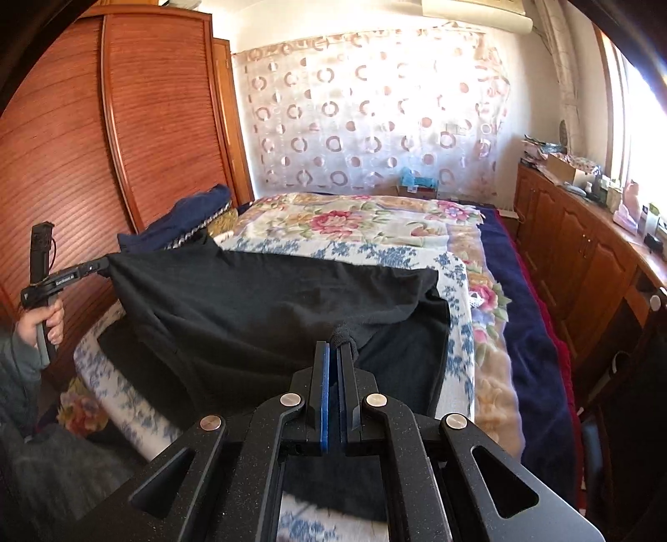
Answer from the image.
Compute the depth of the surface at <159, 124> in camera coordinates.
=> 76.1 cm.
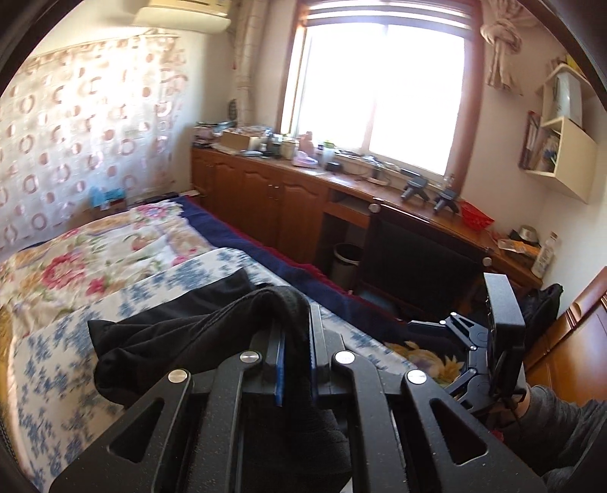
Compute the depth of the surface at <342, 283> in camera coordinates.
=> 150.7 cm.
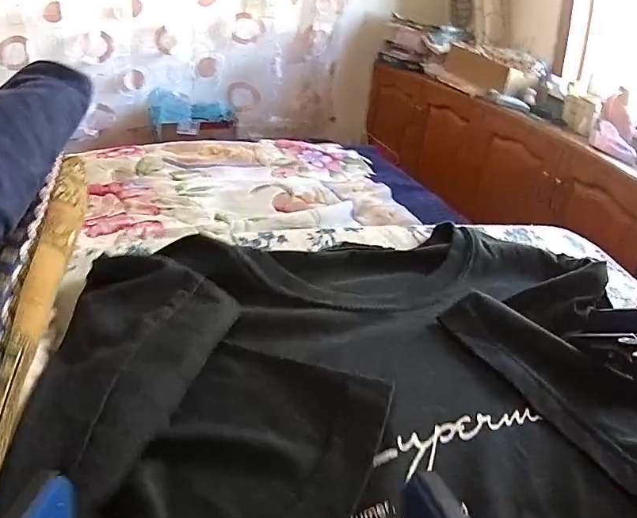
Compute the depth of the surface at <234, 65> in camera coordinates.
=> 181.2 cm.
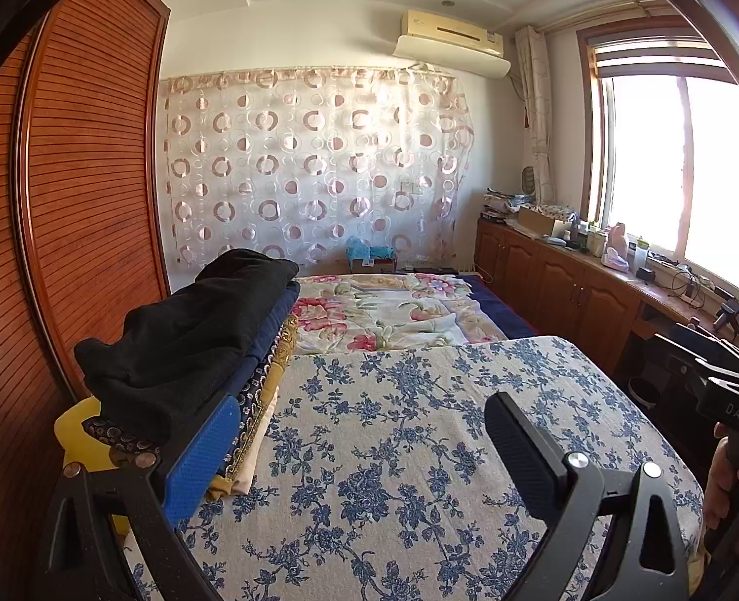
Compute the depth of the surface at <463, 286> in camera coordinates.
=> 138.8 cm.
